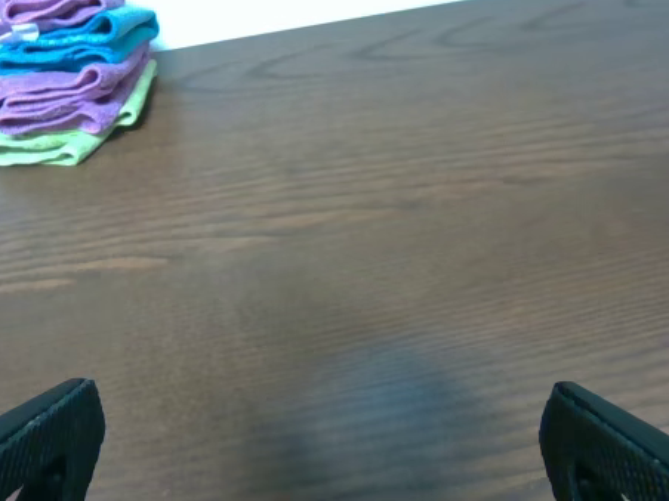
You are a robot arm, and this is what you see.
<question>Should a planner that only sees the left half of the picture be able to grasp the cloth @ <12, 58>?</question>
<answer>yes</answer>
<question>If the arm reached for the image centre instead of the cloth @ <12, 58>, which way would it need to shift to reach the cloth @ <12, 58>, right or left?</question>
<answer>left</answer>
